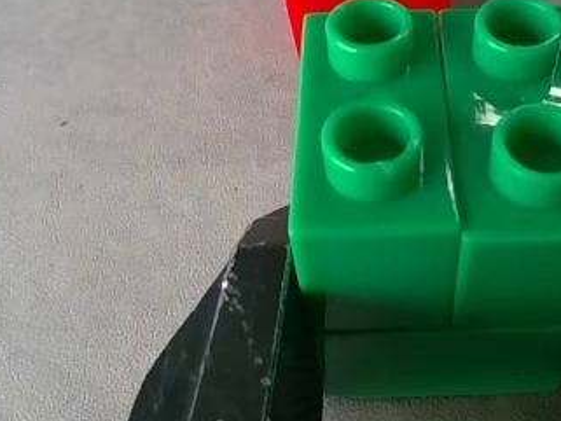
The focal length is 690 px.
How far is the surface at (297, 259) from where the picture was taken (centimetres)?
7.2 centimetres

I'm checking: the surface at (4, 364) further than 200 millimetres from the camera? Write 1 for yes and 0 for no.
0

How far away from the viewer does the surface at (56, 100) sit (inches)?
5.7 inches

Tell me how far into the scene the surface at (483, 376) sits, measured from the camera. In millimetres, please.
82 millimetres

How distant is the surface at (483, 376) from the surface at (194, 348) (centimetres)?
3.5 centimetres

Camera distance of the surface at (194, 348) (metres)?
0.073 metres

